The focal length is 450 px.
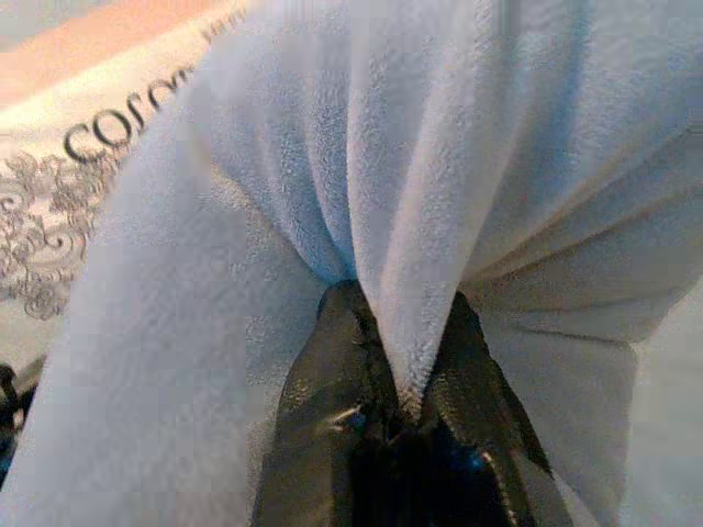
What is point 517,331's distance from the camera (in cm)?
11.5

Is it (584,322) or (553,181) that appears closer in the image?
(553,181)

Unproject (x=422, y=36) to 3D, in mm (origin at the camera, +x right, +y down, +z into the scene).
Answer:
(11, -35, 69)

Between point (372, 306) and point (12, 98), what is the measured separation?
77.2 cm

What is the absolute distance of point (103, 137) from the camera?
0.645m

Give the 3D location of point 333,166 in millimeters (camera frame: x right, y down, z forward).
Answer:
(-3, -17, 83)

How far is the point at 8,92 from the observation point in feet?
2.061

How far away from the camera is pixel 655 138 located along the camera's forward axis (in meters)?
0.069

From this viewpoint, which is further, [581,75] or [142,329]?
[142,329]

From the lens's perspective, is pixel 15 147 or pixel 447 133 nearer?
pixel 447 133

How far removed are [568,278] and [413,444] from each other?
61mm

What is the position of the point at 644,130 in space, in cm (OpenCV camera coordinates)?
(4.5, -2.0, 6.8)

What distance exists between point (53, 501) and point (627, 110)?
114mm

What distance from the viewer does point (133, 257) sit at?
0.299 ft

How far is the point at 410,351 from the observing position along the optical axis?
0.065 m

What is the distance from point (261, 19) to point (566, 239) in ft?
0.249

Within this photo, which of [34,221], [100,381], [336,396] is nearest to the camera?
[336,396]

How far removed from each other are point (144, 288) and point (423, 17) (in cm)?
7.1

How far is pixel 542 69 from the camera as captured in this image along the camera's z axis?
6.5cm

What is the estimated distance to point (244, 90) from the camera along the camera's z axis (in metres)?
0.092

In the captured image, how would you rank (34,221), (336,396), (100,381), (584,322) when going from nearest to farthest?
1. (336,396)
2. (100,381)
3. (584,322)
4. (34,221)

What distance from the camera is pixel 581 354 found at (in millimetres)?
119

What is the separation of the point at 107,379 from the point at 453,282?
2.62 inches
